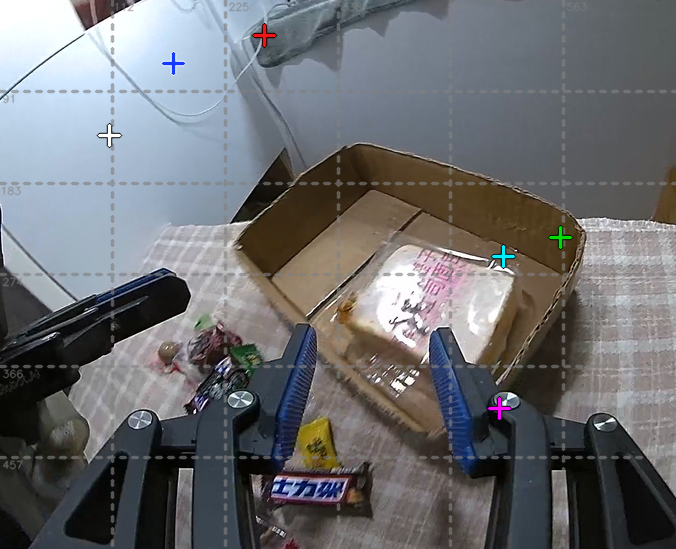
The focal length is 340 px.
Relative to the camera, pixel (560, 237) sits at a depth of 20.5 cm.
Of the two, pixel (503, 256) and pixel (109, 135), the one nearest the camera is pixel (503, 256).
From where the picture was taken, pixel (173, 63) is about 53.6 cm away.
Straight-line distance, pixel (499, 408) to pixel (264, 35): 78.7 cm.
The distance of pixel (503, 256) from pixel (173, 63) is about 68.6 cm.
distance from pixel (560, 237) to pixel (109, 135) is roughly 64.8 cm
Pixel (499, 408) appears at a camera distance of 7.4 cm.
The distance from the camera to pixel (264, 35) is 60.0 cm.
